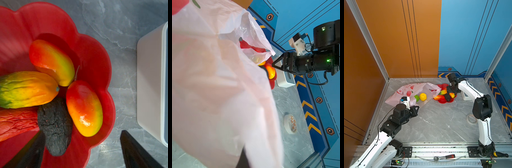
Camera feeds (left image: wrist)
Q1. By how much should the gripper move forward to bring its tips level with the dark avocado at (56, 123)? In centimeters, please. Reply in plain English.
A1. Projected onto the approach axis, the distance from the fingertips to the dark avocado at (56, 123) comes to 3.5cm.

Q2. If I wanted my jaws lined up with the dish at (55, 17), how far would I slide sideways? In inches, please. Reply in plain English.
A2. Compared with the fingertips, the dish at (55, 17) sits off to the side by 1.5in to the left.

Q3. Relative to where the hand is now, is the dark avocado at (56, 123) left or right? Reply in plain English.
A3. From the hand's current position, the dark avocado at (56, 123) is to the left.

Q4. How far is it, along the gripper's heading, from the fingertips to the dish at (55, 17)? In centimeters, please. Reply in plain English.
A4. In the pointing direction, the distance still to close between the jaws and the dish at (55, 17) is 9.6cm.

